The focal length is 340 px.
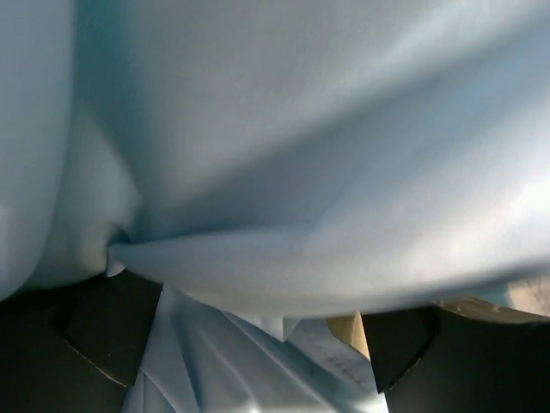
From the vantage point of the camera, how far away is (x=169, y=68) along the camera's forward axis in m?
0.093

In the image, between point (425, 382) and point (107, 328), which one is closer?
point (425, 382)

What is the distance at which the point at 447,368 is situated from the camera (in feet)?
0.223

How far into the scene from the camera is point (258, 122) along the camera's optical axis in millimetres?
98

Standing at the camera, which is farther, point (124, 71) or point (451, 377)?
point (124, 71)

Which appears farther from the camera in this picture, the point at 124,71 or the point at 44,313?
the point at 124,71

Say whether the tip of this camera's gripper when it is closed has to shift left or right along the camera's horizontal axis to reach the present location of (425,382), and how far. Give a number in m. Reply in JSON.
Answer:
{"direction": "right", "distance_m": 0.042}

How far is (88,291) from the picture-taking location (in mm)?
89

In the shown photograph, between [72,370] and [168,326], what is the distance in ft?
0.171

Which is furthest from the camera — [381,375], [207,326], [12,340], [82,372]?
[207,326]

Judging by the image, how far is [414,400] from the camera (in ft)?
0.279

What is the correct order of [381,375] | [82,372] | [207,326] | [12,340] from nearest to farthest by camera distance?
1. [12,340]
2. [82,372]
3. [381,375]
4. [207,326]

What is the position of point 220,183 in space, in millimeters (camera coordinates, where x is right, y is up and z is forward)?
(-15, 8, 104)

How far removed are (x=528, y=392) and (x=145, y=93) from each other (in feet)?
0.346

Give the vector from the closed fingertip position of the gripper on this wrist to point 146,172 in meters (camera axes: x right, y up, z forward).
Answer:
(-0.032, 0.028, -0.047)

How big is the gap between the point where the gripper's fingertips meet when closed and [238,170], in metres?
0.055

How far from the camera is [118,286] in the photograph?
0.345 ft

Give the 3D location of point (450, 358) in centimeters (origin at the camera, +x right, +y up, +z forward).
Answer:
(3.6, -3.0, 6.7)

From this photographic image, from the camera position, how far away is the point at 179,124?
9.7 cm

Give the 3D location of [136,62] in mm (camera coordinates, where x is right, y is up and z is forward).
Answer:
(-36, 40, 91)

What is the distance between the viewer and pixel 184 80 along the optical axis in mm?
94

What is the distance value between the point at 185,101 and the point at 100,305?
2.45 inches

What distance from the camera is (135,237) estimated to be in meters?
0.109

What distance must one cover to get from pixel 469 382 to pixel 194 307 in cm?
10.1

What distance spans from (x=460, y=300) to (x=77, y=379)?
0.316 feet

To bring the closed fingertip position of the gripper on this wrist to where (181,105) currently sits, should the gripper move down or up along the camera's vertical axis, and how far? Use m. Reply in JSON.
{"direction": "up", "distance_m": 0.046}
